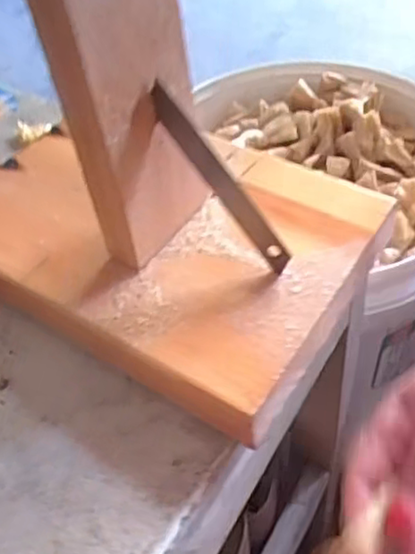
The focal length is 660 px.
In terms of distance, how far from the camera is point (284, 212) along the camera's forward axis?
334 millimetres

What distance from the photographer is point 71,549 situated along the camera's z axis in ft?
0.860

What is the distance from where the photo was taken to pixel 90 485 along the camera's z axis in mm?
277

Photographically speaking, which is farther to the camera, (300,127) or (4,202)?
(300,127)

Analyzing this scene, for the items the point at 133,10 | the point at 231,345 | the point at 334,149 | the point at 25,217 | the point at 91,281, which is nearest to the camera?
the point at 133,10

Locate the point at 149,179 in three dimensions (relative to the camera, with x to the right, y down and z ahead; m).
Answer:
(-0.026, -0.043, 0.292)

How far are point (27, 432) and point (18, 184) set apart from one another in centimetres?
14.4

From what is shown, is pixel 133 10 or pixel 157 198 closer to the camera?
pixel 133 10

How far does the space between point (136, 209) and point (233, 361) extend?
3.08 inches

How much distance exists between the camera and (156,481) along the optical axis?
275mm

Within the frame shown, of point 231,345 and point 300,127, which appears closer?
point 231,345

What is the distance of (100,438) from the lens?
29.0 cm

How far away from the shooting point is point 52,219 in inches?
13.80

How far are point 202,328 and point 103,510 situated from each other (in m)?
0.080

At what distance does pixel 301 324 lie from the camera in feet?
0.943

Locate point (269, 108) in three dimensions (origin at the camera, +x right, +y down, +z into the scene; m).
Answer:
(0.062, -0.169, 0.648)

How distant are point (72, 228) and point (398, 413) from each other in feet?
0.613

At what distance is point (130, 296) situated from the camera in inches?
12.07

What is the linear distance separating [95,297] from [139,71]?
106mm

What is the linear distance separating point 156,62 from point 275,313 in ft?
0.391

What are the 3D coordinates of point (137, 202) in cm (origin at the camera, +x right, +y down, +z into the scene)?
(-3.1, -3.3, 29.1)

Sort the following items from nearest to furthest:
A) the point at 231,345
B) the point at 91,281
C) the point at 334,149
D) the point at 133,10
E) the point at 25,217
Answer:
the point at 133,10 < the point at 231,345 < the point at 91,281 < the point at 25,217 < the point at 334,149

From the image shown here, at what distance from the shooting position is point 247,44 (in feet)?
4.377
